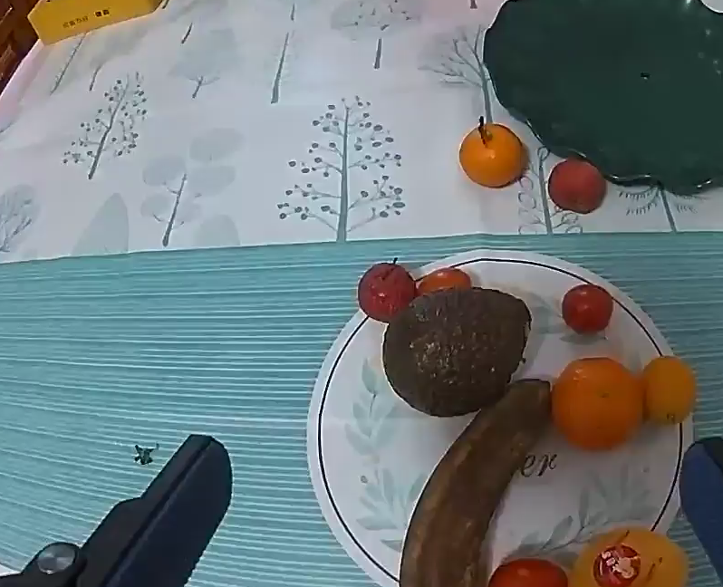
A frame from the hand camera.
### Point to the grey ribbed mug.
Not found

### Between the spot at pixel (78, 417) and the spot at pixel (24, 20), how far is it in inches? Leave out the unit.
63.9

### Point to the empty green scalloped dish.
(639, 81)

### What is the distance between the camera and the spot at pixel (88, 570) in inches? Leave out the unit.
2.8

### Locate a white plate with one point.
(344, 471)

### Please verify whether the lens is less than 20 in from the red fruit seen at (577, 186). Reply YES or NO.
YES

